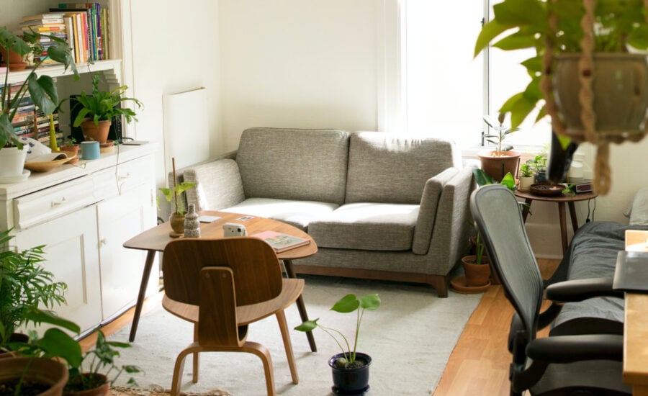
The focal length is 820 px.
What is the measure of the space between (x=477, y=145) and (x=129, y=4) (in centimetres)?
251

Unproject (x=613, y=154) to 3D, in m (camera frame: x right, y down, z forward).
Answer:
(1.84, -0.28, 5.21)

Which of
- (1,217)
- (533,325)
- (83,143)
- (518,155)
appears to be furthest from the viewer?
(518,155)

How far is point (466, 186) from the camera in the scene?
493cm

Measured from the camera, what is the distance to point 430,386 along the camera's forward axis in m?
3.58

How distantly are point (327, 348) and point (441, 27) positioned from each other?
269 cm

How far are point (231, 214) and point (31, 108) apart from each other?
45.7 inches

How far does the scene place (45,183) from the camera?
12.5 feet

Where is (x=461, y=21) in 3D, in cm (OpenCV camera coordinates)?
(95, -121, 568)

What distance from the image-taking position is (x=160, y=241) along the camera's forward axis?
3.91 m

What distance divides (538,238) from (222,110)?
249 cm

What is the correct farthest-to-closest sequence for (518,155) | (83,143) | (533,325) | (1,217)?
(518,155)
(83,143)
(1,217)
(533,325)

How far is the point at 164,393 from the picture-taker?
359 centimetres

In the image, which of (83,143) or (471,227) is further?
(471,227)

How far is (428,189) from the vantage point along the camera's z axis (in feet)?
15.3

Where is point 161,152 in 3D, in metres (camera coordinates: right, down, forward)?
(-1.05, -0.30, 5.32)

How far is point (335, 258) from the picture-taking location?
4.92m

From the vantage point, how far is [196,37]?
5.76 metres

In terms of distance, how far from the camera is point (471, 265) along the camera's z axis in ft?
15.8

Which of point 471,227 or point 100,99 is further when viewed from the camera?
point 471,227

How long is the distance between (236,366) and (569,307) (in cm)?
157

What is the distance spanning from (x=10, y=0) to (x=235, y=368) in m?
2.25
